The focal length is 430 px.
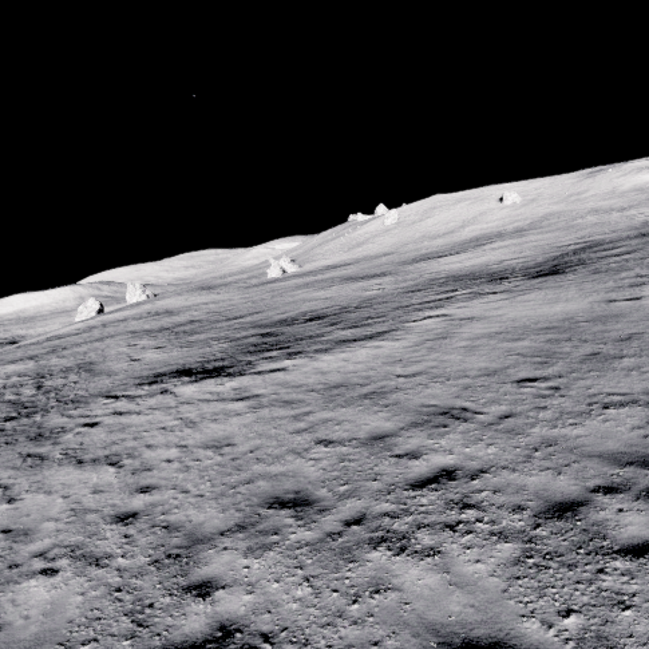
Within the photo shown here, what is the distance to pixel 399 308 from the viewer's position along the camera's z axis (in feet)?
79.7

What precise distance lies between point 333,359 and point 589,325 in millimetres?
8992

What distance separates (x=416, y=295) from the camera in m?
27.7

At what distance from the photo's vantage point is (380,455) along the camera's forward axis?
862cm

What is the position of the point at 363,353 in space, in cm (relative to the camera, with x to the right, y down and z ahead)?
(155, 113, 1649)

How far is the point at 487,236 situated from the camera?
5672cm

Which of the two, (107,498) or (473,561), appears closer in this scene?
(473,561)

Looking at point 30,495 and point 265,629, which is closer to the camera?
point 265,629

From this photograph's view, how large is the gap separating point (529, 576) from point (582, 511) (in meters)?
1.41

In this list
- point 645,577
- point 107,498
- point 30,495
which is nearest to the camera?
point 645,577

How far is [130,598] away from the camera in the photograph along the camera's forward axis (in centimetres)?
646

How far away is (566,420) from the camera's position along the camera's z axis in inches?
319

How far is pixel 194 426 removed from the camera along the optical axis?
1300 cm

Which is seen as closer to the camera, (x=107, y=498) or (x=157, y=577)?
(x=157, y=577)

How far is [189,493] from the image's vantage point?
909 cm

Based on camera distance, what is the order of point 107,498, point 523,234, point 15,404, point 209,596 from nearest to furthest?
point 209,596 → point 107,498 → point 15,404 → point 523,234

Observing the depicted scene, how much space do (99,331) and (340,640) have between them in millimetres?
52551

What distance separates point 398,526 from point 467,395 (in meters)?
4.82

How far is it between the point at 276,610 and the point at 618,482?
513cm

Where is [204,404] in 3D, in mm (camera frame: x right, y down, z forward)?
(-4002, 2696, 14894)

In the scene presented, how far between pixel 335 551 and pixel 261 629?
1.37 m

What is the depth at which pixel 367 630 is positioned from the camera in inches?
193

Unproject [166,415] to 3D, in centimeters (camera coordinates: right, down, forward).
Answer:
(-516, 299, 1469)
